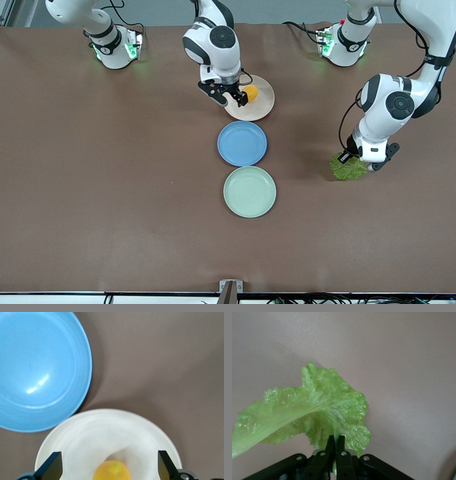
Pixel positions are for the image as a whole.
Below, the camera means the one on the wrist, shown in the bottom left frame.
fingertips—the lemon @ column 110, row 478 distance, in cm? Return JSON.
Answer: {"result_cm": 7.0}
